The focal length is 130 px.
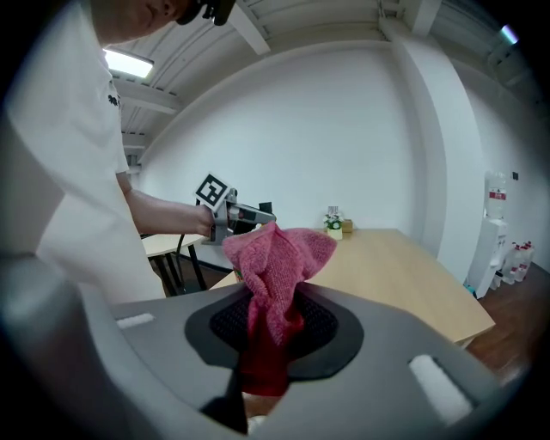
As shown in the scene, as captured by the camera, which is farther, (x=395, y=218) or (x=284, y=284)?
(x=395, y=218)

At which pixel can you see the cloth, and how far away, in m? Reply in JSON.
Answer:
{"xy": [276, 276], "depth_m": 0.084}

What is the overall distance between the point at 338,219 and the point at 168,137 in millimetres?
3027

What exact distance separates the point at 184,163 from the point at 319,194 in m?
2.053

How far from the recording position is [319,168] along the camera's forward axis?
1.072 m

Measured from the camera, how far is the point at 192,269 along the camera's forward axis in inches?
77.96

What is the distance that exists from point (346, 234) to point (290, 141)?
0.961m

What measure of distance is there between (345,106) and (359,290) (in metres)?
1.347

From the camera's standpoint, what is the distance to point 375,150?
0.858 meters

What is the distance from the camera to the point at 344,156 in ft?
3.185

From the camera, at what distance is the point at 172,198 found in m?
2.058

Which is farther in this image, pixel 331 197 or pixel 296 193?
pixel 296 193

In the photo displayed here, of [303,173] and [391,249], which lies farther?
[303,173]

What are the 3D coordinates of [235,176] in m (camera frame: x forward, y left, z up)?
(1.416, 0.471, 0.473)

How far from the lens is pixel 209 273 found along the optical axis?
189.7cm

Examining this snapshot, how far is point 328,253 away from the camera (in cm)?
10.5

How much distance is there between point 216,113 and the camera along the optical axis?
132.3 centimetres

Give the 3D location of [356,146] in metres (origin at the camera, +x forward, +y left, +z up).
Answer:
(0.911, -0.663, 0.598)
